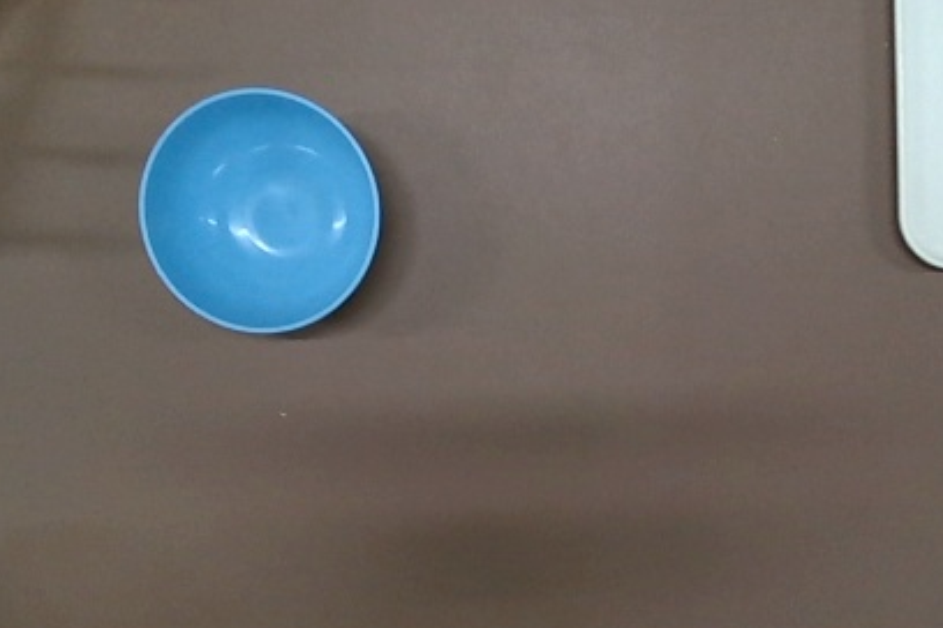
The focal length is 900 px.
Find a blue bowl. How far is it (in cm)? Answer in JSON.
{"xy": [262, 213], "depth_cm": 53.3}
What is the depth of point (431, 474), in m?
0.560
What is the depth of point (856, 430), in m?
0.551
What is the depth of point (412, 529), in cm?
56.4
